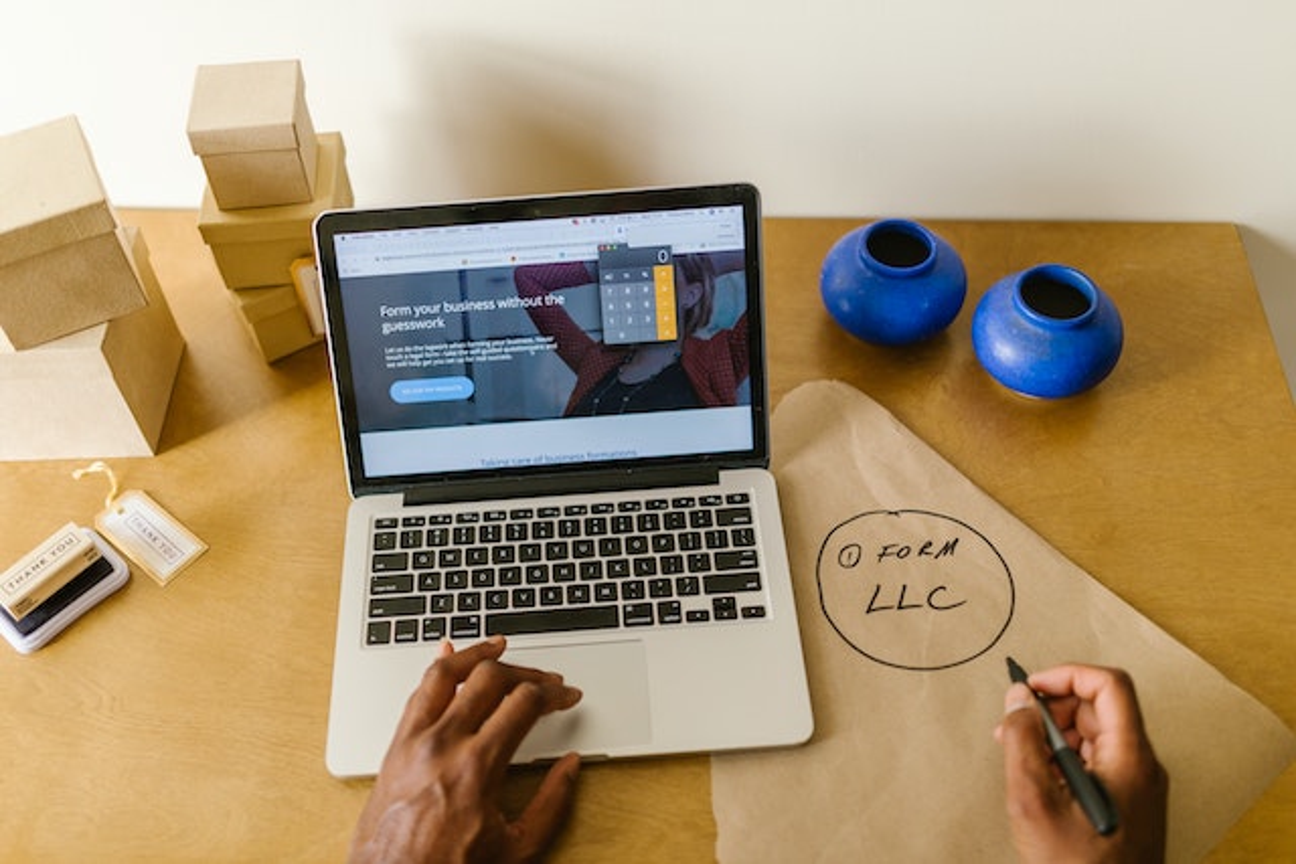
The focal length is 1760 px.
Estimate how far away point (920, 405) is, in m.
1.325
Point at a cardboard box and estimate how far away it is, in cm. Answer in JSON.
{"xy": [274, 227], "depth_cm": 128.6}
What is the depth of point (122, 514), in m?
1.277
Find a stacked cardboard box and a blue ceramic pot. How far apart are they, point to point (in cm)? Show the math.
Stacked cardboard box: at (264, 191), depth ~ 128.7 cm
Blue ceramic pot: at (1047, 332), depth ~ 126.7 cm
Difference across the image ~ 57.9 cm
Depth difference = 128.7 - 126.7 = 2.0 cm
Straight-line distance = sqrt(difference across the image**2 + depth difference**2) = sqrt(57.9**2 + 2.0**2) = 57.9 cm
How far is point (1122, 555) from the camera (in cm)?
123.6
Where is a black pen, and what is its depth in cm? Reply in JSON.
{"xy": [1072, 765], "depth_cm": 106.7}
